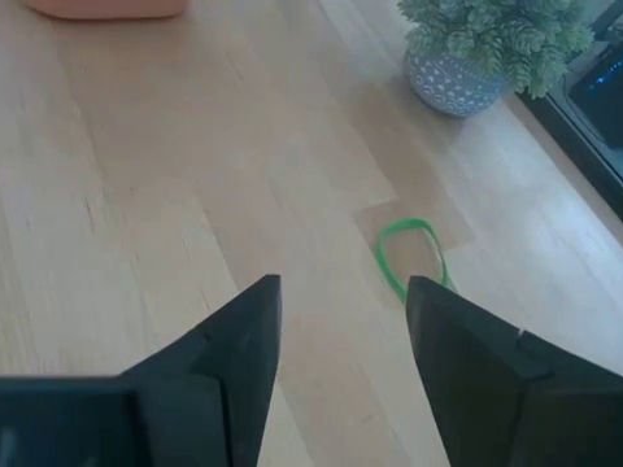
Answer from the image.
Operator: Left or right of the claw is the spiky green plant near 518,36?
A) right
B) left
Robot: A) right
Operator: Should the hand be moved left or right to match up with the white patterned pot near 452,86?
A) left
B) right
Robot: B) right
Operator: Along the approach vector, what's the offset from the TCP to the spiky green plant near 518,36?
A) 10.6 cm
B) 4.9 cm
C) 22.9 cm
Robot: C) 22.9 cm
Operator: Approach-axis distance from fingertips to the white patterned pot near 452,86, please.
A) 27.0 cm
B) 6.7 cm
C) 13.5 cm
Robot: A) 27.0 cm
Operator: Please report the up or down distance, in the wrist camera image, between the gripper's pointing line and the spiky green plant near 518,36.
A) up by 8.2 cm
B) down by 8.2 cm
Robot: A) up by 8.2 cm
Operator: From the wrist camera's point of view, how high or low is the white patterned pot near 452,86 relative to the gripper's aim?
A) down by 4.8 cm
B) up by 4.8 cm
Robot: B) up by 4.8 cm
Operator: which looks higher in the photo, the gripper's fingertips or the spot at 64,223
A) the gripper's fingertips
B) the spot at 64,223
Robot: B) the spot at 64,223
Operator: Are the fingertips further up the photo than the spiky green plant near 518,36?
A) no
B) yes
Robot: A) no
